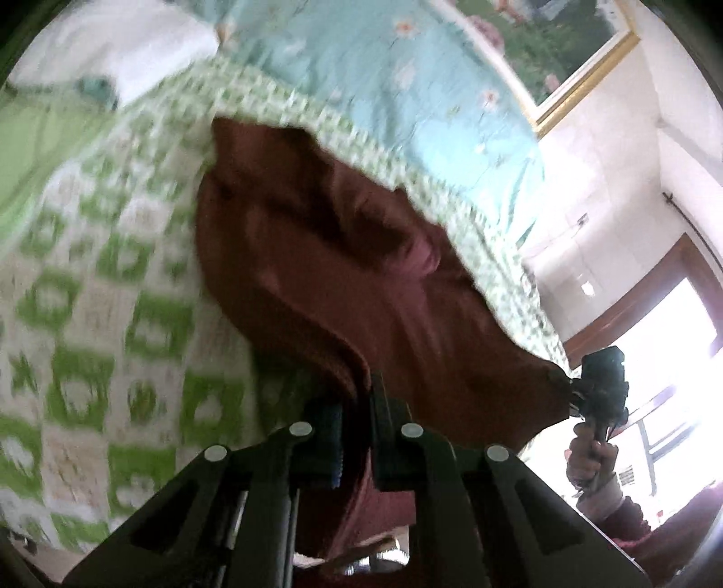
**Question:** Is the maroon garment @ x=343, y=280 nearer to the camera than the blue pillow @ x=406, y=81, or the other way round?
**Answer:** The maroon garment.

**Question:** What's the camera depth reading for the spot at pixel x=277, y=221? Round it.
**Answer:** 26 centimetres.

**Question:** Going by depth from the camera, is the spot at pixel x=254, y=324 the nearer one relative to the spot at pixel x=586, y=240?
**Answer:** Yes.

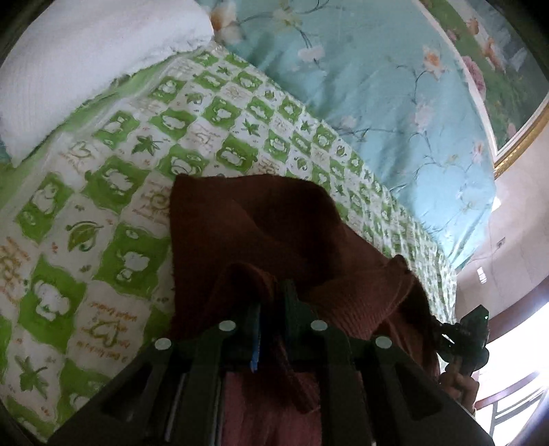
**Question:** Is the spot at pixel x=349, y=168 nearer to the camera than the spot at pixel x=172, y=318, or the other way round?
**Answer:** The spot at pixel x=172, y=318.

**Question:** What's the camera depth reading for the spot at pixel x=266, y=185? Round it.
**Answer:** 19 centimetres.

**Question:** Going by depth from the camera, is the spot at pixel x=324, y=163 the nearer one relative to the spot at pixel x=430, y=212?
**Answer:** Yes.

